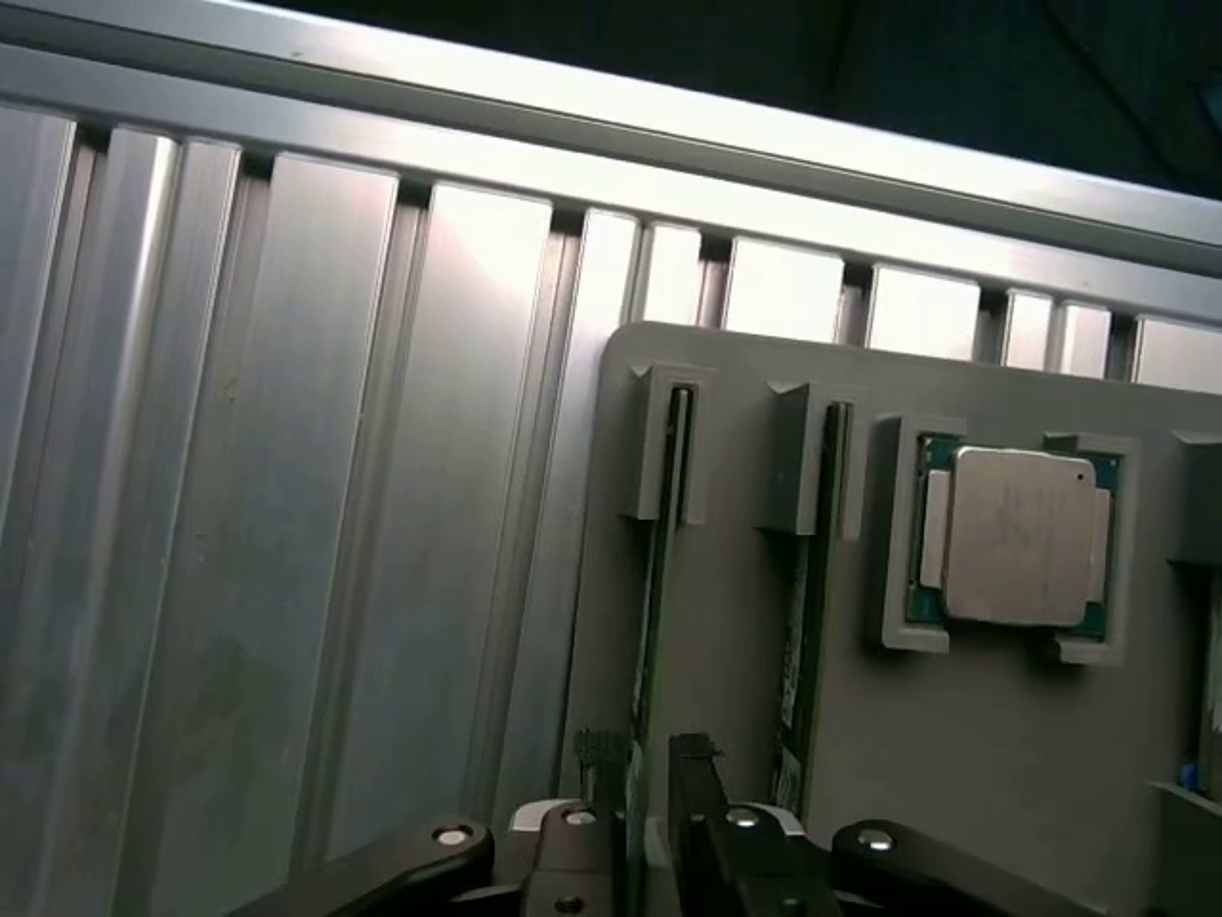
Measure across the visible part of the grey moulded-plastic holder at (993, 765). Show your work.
True span: about 16.9 cm
Opposite edges: (581, 579), (1198, 660)
Span in the image = sqrt((1198 - 581)^2 + (660 - 579)^2) = 622 px
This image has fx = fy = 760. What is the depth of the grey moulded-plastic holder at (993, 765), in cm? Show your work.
Depth = focal length * true span / span in the image = 760 * 16.9 / 622 = 20.6 cm
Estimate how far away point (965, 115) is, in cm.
111.2
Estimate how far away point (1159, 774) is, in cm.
20.0
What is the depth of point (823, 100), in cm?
108.8
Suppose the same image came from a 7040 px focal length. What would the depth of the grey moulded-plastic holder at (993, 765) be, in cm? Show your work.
Depth = focal length * true span / span in the image = 7040 * 16.9 / 622 = 191.3 cm
